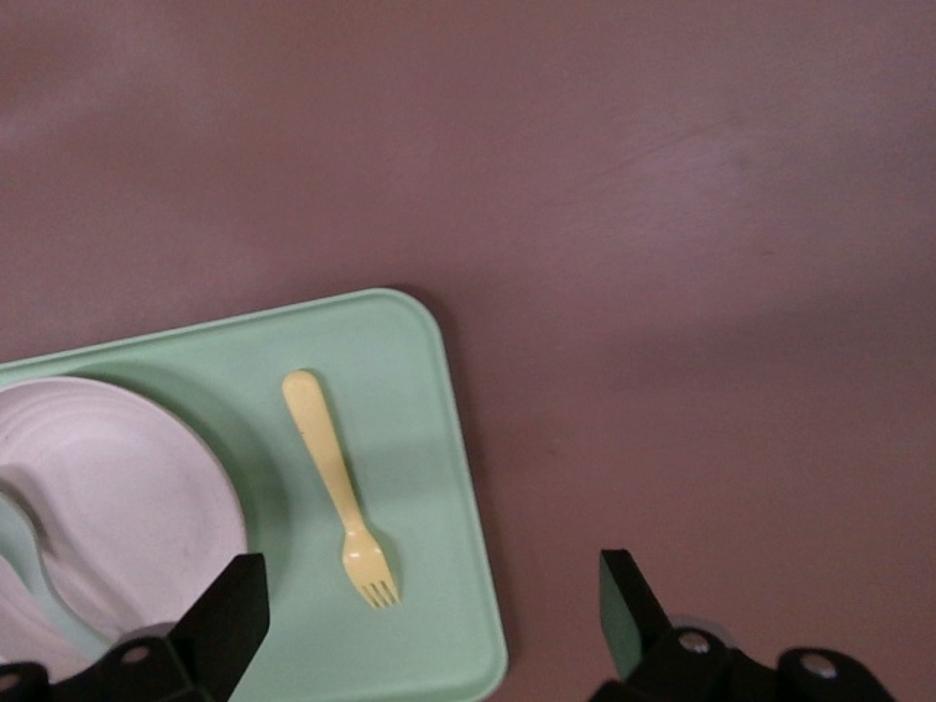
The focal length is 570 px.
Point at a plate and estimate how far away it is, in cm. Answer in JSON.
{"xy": [135, 505], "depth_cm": 34.4}
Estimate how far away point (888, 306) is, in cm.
30.7
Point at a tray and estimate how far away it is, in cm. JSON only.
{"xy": [372, 342], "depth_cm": 32.1}
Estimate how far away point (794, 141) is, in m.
0.294
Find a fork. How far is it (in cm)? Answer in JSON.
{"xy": [361, 556], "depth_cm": 34.3}
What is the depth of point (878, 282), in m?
0.305
